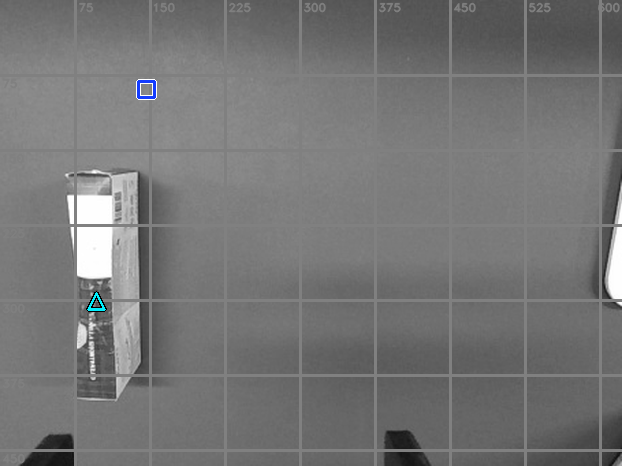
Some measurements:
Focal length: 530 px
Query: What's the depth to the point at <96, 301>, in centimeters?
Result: around 43.9 cm
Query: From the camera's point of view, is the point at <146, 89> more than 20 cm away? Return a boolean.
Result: true
